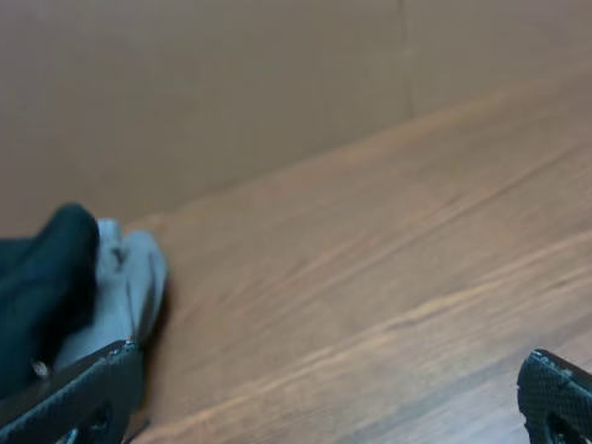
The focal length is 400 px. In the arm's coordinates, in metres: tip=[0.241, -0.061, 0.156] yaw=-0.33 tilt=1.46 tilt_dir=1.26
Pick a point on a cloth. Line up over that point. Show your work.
Cloth: at (15, 283)
Going straight down, the gripper lands: below the image
Error right in the image ~ -0.201 m
Error up in the image ~ 0.118 m
Image right, in the arm's axes = (cos(yaw), sin(yaw)) = (cos(-0.33), sin(-0.33)) = (0.946, -0.324)
Image up, in the arm's axes = (-sin(yaw), cos(yaw)) = (0.324, 0.946)
Move = error right * image right + error up * image up = -0.201 * (0.946, -0.324) + 0.118 * (0.324, 0.946) = (-0.152, 0.177) m
Goal = tip + move = (0.241, -0.061) + (-0.152, 0.177) = (0.089, 0.116) m
Distance to move = sqrt((-0.152)**2 + 0.177**2) = 0.233 m
Already lined up (within 0.02 m)? 0.233 >= 0.02, so no
